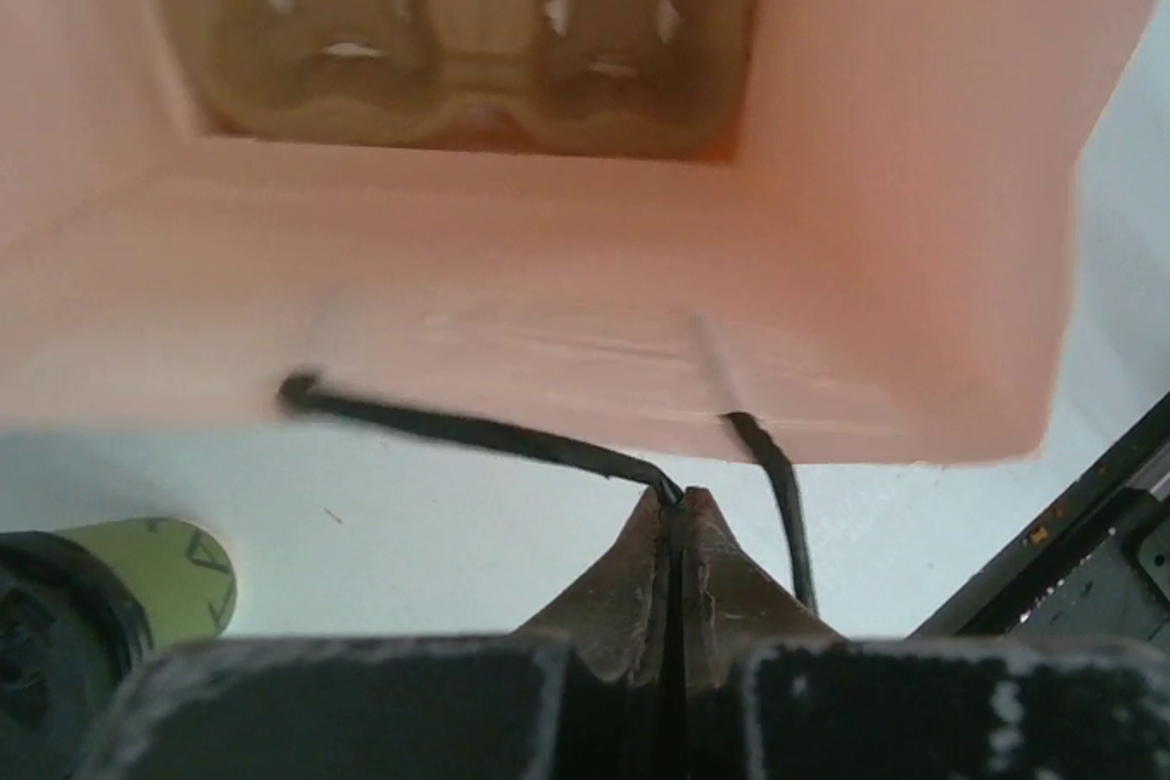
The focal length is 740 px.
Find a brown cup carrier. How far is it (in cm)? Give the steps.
Location: (470, 73)
Endpoints: (188, 77), (746, 77)
Span in the image = 746 - 188 = 558 px
Physical span ≈ 22.3 cm
Depth = focal length × physical span / span in the image = 740 × 22.3 / 558 = 29.6 cm
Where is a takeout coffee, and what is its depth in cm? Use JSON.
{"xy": [57, 610], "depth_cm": 22.2}
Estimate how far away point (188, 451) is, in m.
0.333
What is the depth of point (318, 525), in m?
0.343
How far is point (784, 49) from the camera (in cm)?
28.7
